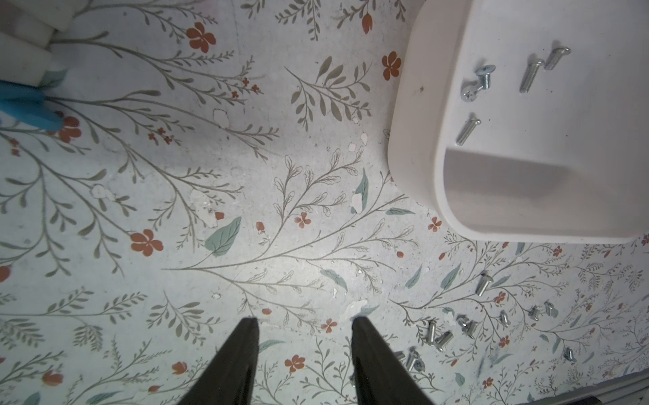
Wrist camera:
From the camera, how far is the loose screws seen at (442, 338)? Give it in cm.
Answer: 25.4 cm
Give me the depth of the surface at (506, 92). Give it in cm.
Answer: 18.5 cm
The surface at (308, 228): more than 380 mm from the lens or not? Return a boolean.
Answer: false
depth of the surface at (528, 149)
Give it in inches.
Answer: 8.1 in
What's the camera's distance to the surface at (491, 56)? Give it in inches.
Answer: 6.8 in
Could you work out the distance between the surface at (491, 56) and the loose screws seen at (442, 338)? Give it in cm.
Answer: 26.1 cm
